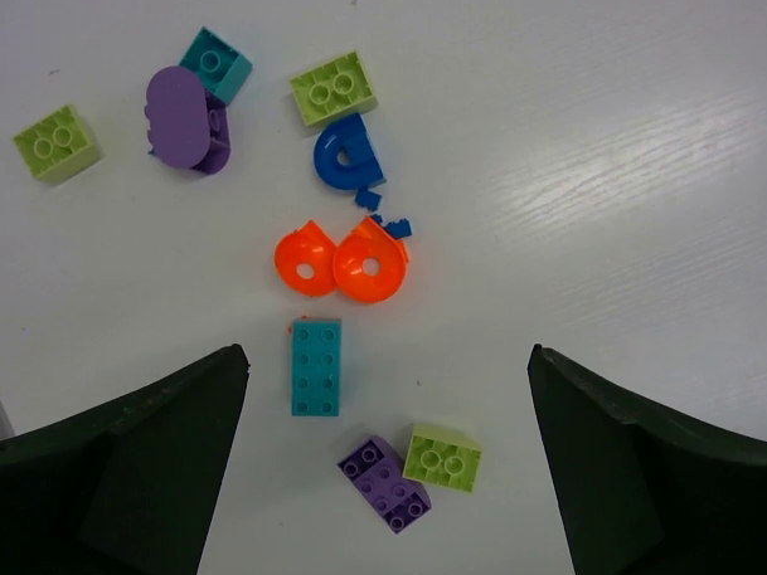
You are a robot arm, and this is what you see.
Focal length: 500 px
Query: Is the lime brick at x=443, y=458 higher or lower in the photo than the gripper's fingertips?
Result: lower
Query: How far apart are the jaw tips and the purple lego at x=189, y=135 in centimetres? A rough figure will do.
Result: 24
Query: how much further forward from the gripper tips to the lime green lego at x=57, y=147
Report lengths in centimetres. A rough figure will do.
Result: 21
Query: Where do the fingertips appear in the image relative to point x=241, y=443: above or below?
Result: above
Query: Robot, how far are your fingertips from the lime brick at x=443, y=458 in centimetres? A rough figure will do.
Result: 20
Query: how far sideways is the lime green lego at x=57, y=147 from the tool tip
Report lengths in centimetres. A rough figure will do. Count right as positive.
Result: -23
